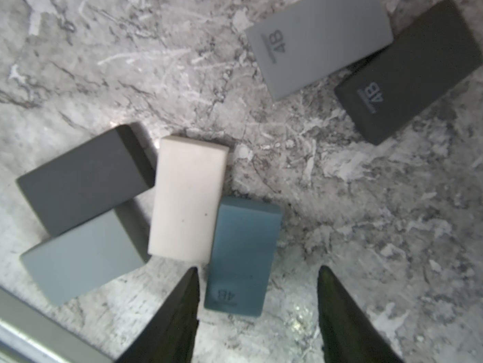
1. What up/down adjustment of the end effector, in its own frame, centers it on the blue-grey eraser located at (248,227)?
0.9 inches up
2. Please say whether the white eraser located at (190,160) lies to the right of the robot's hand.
no
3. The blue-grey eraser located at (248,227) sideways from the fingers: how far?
0.2 inches left
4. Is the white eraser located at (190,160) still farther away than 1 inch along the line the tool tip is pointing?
no
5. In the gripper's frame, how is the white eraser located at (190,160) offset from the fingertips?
1.1 inches left / 1.8 inches up / 0.5 inches forward
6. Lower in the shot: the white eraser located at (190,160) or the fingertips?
the fingertips
